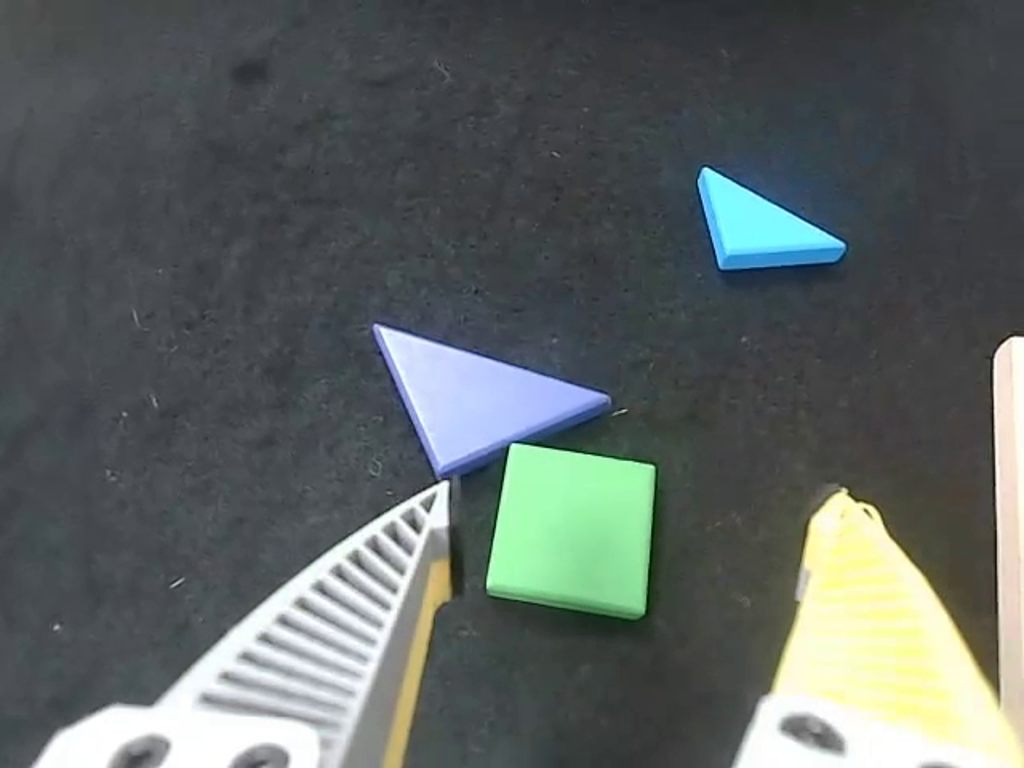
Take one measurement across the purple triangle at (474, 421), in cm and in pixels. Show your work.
True size ~ 3.1 cm
Edge pixels: (458, 474), (494, 359)
Apparent size = sqrt((494 - 458)**2 + (474 - 359)**2) = 121 px
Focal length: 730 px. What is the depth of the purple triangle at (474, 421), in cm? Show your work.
Depth = focal length * true size / apparent size = 730 * 3.1 / 121 = 18.7 cm
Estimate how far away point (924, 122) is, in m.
0.234
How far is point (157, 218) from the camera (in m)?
0.221
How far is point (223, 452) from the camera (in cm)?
18.4
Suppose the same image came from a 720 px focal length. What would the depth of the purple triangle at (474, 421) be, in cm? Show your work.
Depth = focal length * true size / apparent size = 720 * 3.1 / 121 = 18.4 cm
